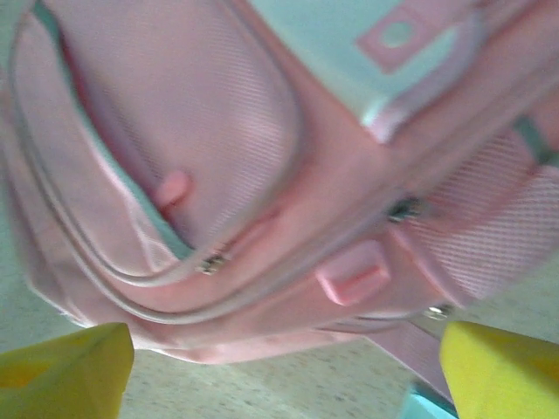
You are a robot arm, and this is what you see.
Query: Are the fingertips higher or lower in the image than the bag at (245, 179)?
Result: lower
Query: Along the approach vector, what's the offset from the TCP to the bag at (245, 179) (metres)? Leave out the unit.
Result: 0.086
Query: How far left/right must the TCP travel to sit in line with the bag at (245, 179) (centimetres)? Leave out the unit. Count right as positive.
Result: -1.9
